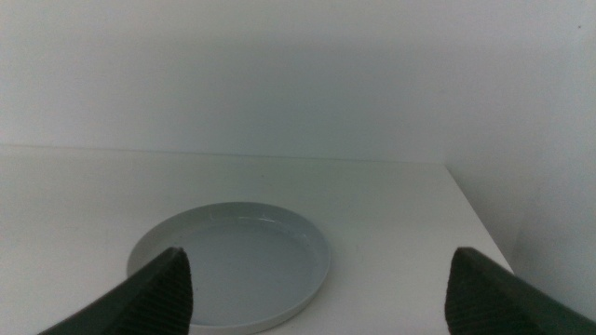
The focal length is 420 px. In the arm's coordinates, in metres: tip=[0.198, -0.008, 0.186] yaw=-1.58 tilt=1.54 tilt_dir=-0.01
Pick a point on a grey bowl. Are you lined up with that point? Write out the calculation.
Grey bowl: at (231, 266)
Spot straight below the gripper: below the picture
Gap right in the picture ≈ -0.066 m
Gap up in the picture ≈ 0.241 m
Picture right, in the arm's axes = (cos(yaw), sin(yaw)) = (cos(-1.58), sin(-1.58)) = (-0.009, -1.000)
Picture up, in the arm's axes = (-sin(yaw), cos(yaw)) = (1.000, -0.009)
Move = gap right × picture right + gap up × picture up = -0.066 × (-0.009, -1.000) + 0.241 × (1.000, -0.009) = (0.242, 0.064) m
Goal = tip + move = (0.198, -0.008) + (0.242, 0.064) = (0.440, 0.056) m
Distance to move = √(0.242² + 0.064²) = 0.250 m
Lined up (within 0.02 m)? 0.250 ≥ 0.02, so no
